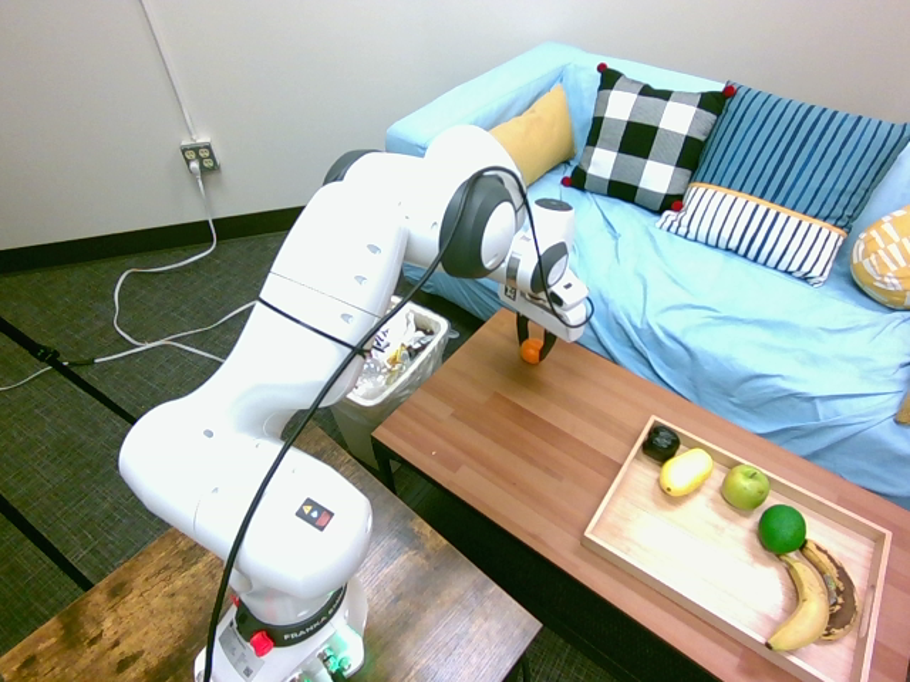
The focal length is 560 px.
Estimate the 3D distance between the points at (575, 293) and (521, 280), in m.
0.14
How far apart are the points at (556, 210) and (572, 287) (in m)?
0.16
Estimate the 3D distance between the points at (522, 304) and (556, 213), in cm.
23.6
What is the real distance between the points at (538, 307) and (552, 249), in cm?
19.5
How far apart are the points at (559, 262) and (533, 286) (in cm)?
5.8
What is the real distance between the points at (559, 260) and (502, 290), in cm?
25.0
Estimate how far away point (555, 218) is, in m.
0.96
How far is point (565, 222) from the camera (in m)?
0.96
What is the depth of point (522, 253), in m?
0.93
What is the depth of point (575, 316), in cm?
104.7
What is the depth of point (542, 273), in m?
0.93
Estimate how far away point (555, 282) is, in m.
0.96
